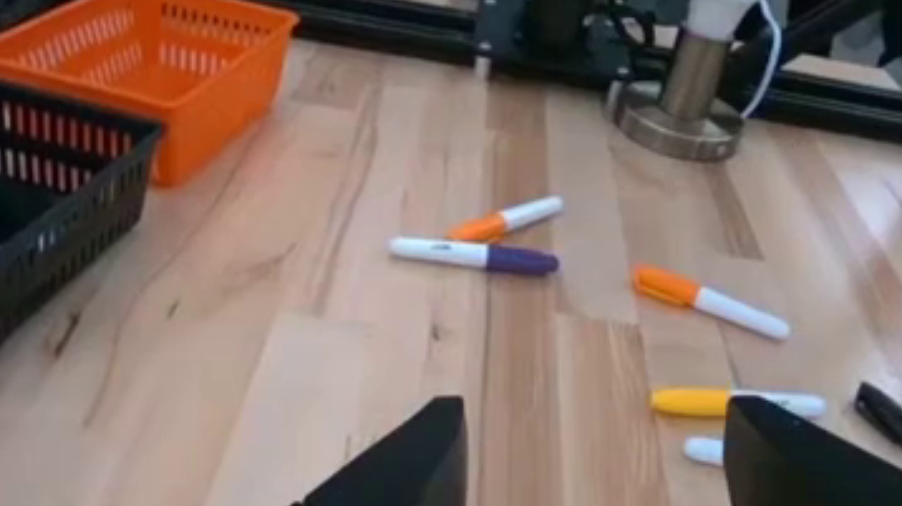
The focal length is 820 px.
- Working leftmost-first in the camera view, which should be grasped before the other, the purple-capped marker at (477,255) or the yellow-capped marker at (679,401)?
- The purple-capped marker.
- Which way, right or left in the image, would the yellow-capped marker at (679,401) be shoved if the purple-capped marker at (477,255) were pushed straight into it?
- Right.
